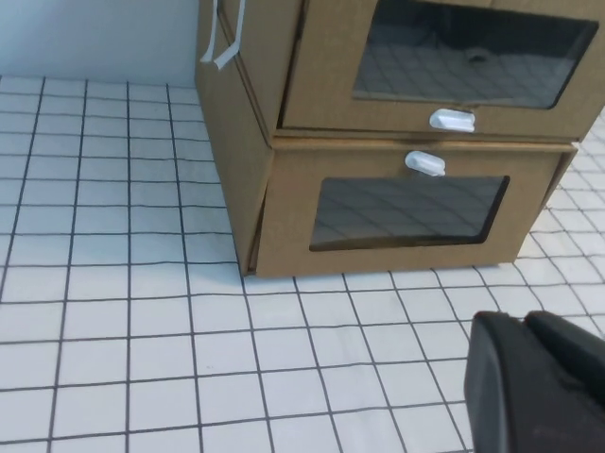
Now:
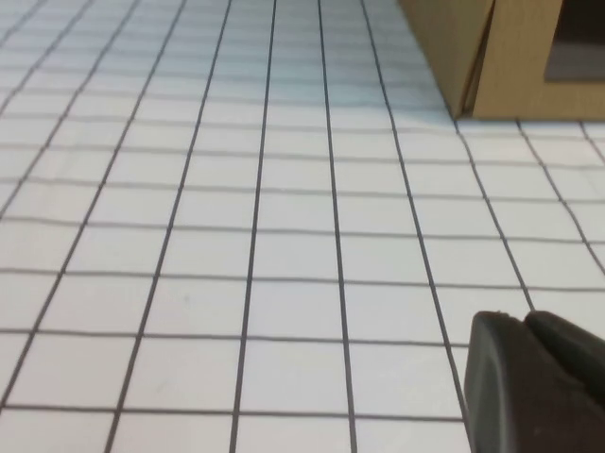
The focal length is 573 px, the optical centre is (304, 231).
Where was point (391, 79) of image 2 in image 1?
[192, 229]
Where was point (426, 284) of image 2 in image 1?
out of view
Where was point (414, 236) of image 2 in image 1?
[195, 426]
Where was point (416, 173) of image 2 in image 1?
[204, 348]
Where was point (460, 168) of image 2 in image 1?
[242, 337]
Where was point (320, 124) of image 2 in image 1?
[120, 294]
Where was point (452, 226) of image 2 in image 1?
[228, 409]
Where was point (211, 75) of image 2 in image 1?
[13, 234]
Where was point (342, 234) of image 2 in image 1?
[132, 433]
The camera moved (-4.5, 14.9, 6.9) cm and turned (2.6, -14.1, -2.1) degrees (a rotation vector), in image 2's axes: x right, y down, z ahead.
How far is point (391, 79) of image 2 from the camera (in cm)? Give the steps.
Match in image 1: (192, 229)
Lens distortion: small
Without the rotation = (192, 229) rotated by (-2.6, 14.1, 2.1) degrees = (334, 253)
Parallax in y = 253 - 79 = 174 px
Pixels from centre = 253 - 231 = 22 px
Depth = (focal length * move down - pixels from centre * move ahead) / parallax = (573 * 14.9 - 22 * 6.9) / 174 = (8537.7 - 151.8) / 174 = 8385.9 / 174 = 48.2 cm
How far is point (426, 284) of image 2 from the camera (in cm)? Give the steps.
Match in image 1: out of view, so can't triangulate
Depth by eye: about 29.9 cm
